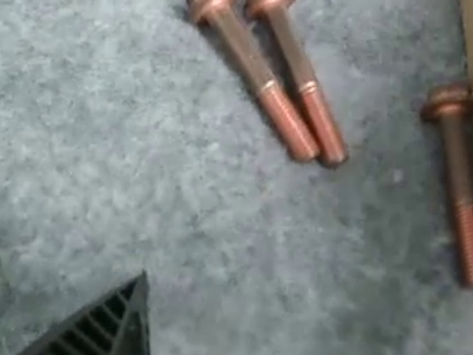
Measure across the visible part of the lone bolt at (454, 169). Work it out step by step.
Actual span ≈ 7.4 cm
Opposite edges: (447, 85), (464, 283)
Span in pixels = √((464 - 447)² + (283 - 85)²) = 199 px
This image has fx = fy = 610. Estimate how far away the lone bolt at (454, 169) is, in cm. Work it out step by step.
Distance from the camera = focal length · actual span / span in pixels = 610 · 7.4 / 199 = 22.7 cm
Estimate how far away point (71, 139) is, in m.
0.20
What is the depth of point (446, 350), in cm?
19.8
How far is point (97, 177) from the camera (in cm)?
19.9
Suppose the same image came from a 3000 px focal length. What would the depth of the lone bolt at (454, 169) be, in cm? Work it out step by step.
Distance from the camera = focal length · actual span / span in pixels = 3000 · 7.4 / 199 = 111.6 cm
